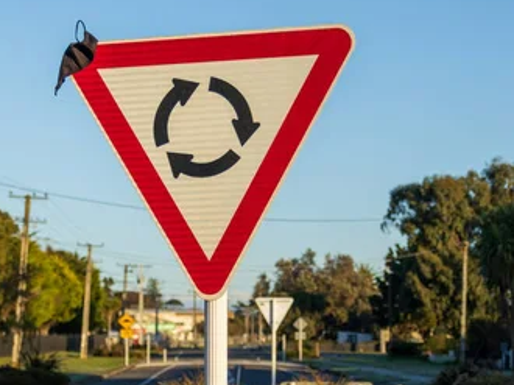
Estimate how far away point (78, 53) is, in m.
3.250
